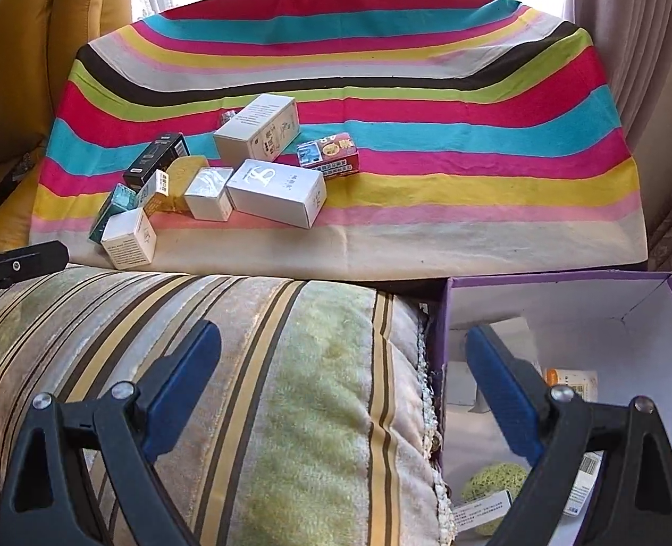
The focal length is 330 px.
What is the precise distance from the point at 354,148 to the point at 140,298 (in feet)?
0.771

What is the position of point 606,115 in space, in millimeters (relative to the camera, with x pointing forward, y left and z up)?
(276, -352, 189)

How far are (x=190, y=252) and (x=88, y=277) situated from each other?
10.4cm

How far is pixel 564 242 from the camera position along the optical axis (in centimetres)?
26.6

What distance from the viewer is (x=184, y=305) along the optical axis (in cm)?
19.1

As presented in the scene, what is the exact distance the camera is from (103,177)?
0.372 meters

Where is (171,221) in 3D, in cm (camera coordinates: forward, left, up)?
(31.2, 17.4, 4.9)

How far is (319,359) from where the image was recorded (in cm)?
16.5

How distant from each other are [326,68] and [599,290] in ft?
1.747

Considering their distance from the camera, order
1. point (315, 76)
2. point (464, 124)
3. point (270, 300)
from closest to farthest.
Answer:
point (270, 300)
point (464, 124)
point (315, 76)

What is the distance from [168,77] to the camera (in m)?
0.489

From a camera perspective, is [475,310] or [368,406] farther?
[475,310]

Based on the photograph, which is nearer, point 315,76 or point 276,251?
point 276,251

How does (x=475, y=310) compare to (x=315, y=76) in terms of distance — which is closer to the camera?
(x=475, y=310)

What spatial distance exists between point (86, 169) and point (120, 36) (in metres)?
0.296

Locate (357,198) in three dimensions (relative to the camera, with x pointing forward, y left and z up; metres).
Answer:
(0.311, -0.021, 0.072)

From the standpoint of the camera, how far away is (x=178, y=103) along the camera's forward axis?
0.462 meters

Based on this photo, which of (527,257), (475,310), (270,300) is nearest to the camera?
(270,300)

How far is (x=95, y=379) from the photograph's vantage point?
0.129 meters

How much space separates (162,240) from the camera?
300 millimetres

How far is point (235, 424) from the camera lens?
0.416ft

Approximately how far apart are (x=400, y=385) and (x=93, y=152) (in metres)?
0.539

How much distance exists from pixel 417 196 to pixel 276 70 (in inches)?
15.57
